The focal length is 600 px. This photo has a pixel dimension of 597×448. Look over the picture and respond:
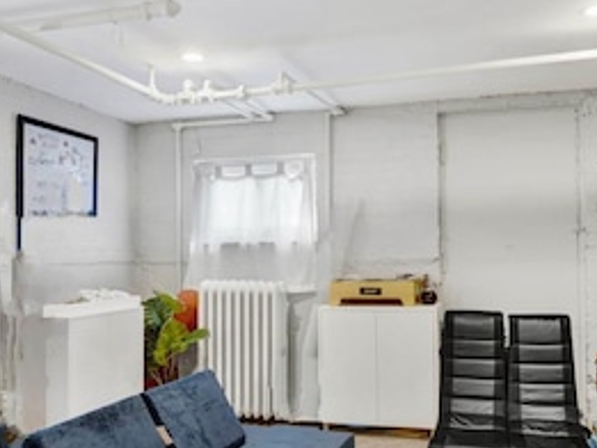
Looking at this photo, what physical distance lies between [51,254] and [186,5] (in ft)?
7.76

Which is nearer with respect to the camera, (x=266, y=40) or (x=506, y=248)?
(x=266, y=40)

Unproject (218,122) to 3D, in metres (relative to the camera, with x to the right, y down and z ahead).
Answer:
(-0.67, -0.87, 5.35)

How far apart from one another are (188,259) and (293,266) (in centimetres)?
100

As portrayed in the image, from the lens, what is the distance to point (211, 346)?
501 centimetres

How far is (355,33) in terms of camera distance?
3.36m

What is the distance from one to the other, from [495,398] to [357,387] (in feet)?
3.33

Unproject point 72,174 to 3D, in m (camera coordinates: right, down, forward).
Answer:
(-1.72, -0.36, 4.80)

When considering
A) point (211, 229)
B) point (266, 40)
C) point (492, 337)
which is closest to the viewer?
point (266, 40)

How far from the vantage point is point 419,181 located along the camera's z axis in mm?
4831

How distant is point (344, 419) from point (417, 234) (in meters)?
1.57

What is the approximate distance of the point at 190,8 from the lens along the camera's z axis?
3033 mm

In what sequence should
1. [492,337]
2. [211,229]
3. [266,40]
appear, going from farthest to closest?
[211,229], [492,337], [266,40]

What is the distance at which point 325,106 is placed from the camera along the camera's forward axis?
192 inches

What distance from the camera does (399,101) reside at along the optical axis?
15.9 ft

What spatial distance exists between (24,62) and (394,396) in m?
3.36

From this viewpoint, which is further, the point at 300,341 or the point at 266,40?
the point at 300,341

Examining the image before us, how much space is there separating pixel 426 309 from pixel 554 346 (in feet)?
3.10

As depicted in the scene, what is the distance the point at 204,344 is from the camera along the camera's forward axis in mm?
5058

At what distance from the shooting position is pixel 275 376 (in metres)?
4.86

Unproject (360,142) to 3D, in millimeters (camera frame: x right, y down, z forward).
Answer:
(529, -657, 5010)

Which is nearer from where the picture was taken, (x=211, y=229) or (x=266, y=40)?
(x=266, y=40)

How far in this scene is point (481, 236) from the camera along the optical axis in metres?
4.68
